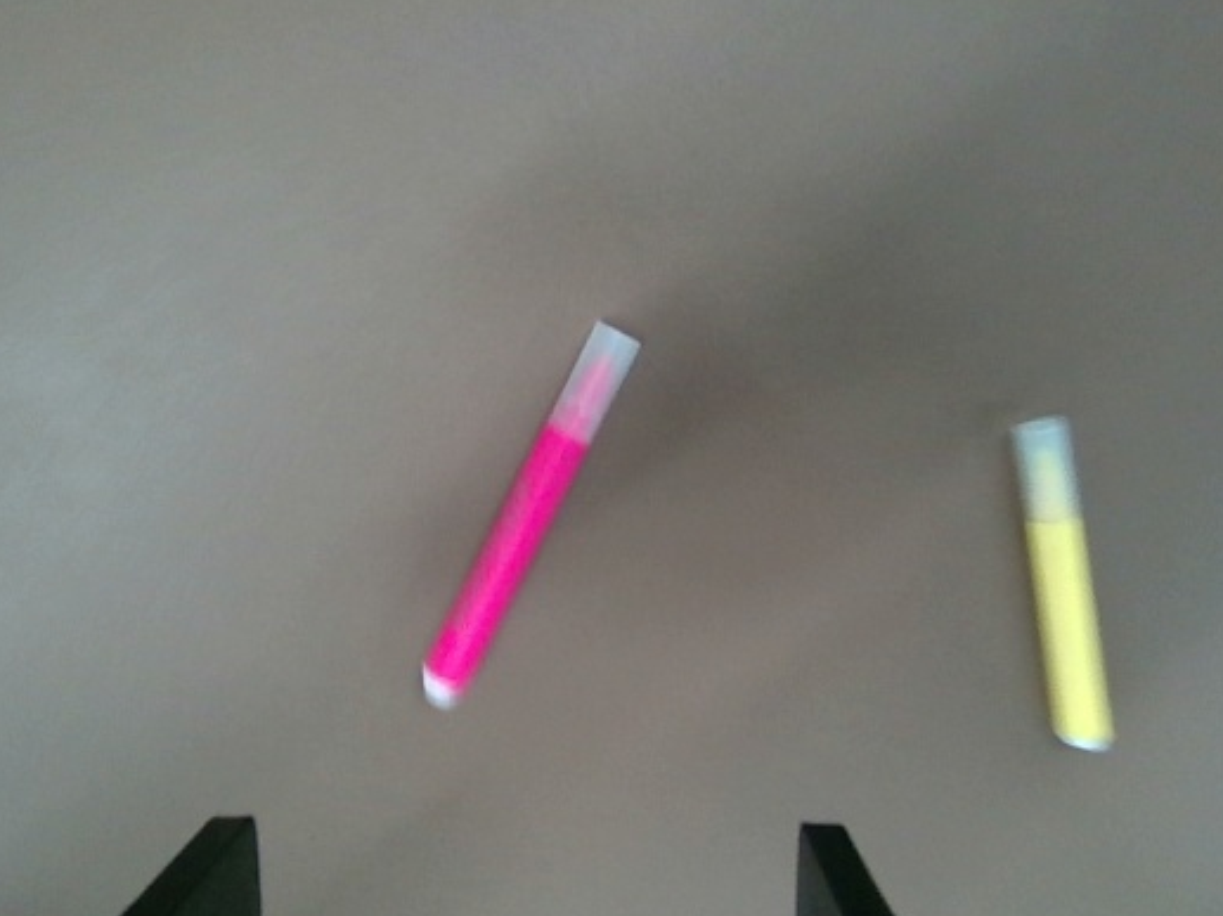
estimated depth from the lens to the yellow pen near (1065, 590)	33.9 centimetres
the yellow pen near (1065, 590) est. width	2.2 centimetres
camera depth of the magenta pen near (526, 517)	30.8 centimetres
